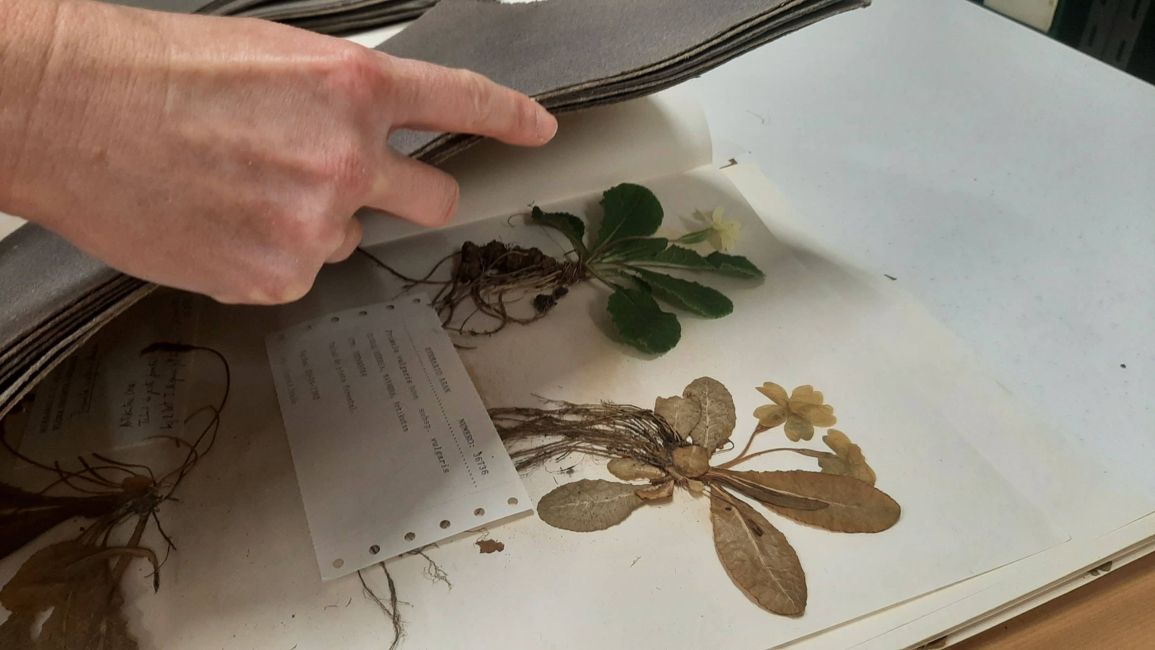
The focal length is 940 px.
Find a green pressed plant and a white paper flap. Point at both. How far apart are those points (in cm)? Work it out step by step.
Green pressed plant: pixel (598, 263), depth ≈ 40.0 cm
White paper flap: pixel (386, 434), depth ≈ 32.9 cm
Offset in the image plane ≈ 10.0 cm
Depth offset = 40.0 - 32.9 = 7.1 cm
Total distance = √(offset in the image plane² + depth offset²) = √(10.0² + 7.1²) = 12.3 cm
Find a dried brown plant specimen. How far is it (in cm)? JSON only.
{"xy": [687, 467], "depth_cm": 32.3}
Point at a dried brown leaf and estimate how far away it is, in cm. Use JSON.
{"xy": [839, 500], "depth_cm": 31.4}
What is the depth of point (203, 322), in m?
0.368
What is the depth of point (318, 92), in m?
0.258
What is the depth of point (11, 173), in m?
0.238
